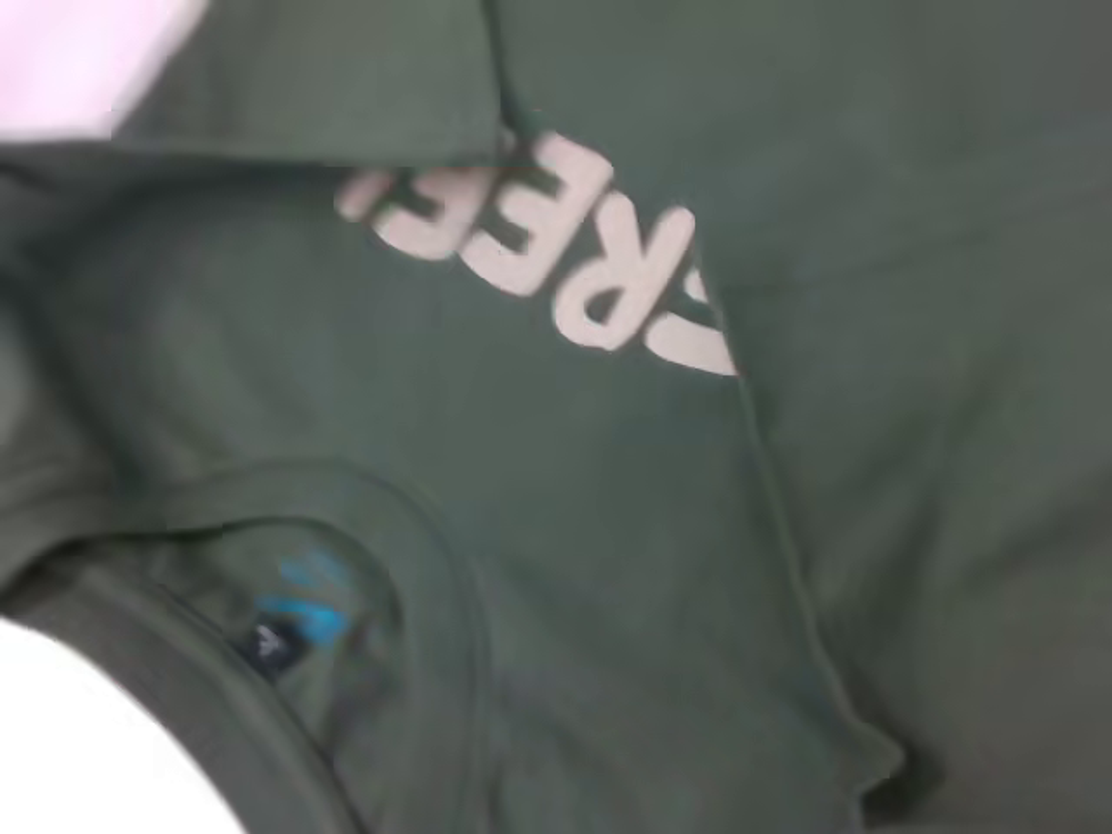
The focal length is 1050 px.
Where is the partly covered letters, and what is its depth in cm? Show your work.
Pixel: (556, 252)
Edge pixels: (531, 294), (602, 159)
Span in pixels = sqrt((602 - 531)^2 + (294 - 159)^2) = 153 px
True span: about 5.0 cm
Depth = focal length * true span / span in pixels = 1050 * 5.0 / 153 = 34.3 cm
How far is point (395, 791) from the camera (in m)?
0.28
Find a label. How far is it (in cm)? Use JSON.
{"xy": [287, 631], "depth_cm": 31.5}
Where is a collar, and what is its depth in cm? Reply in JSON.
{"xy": [442, 575], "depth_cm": 30.2}
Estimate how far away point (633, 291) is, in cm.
31.3
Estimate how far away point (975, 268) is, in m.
0.27
